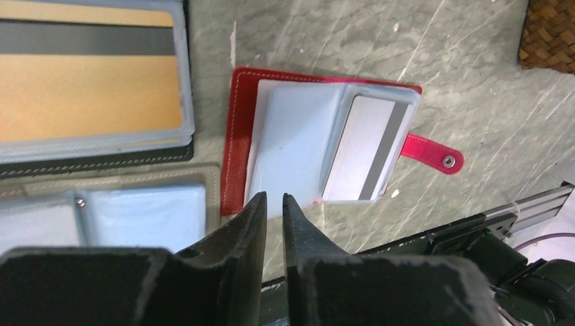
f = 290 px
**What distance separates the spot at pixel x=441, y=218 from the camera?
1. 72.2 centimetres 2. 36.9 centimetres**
2

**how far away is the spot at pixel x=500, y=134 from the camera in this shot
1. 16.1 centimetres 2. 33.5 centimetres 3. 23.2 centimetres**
2

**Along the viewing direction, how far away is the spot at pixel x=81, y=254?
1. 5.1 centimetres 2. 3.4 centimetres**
2

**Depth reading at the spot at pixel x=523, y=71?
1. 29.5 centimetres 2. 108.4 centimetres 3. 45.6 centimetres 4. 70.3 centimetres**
1

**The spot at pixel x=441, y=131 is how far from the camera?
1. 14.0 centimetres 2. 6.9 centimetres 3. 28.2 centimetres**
3

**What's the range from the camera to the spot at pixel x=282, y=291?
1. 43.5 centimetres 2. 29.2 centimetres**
2

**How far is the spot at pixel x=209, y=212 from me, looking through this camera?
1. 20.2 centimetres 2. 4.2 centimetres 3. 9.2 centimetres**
1

